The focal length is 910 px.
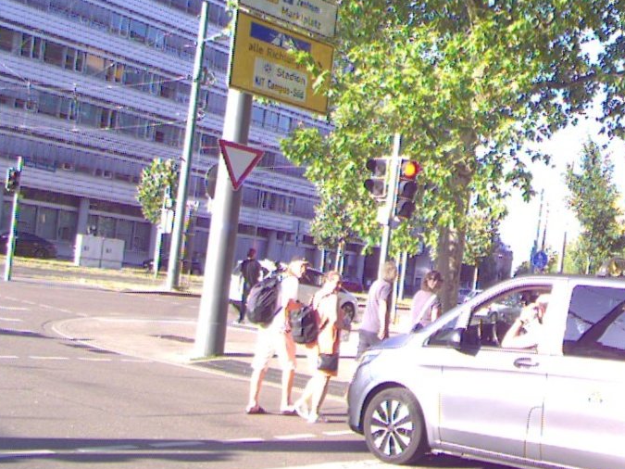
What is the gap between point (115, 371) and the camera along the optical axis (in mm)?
12904

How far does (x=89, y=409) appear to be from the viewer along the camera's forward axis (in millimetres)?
9775

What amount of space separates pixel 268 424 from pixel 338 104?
27.1 ft

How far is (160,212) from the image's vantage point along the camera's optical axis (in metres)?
51.6

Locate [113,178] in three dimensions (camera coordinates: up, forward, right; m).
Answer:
(3.72, 70.48, -13.67)

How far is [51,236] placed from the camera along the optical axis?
2720 inches

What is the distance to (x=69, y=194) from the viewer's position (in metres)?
68.3

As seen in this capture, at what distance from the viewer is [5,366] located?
12.1 m

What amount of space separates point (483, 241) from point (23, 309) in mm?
31793

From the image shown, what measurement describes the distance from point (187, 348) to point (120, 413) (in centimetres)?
693

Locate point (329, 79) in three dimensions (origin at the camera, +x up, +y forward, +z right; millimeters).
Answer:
(2572, 16324, 355)

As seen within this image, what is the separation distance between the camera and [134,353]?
15.5 meters

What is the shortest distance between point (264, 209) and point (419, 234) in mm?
65304

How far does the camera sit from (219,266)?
7847 cm

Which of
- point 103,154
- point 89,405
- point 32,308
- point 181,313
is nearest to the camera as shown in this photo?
point 89,405

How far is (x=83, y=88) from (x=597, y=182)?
139 ft

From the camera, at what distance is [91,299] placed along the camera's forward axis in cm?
2684

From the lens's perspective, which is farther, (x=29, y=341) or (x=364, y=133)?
(x=364, y=133)

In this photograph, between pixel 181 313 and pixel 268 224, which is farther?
pixel 268 224

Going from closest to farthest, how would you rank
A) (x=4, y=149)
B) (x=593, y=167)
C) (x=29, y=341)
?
(x=29, y=341)
(x=593, y=167)
(x=4, y=149)

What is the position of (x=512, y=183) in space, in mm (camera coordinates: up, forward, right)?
(912, 16519, 3653)

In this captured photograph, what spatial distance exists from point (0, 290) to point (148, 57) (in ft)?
157
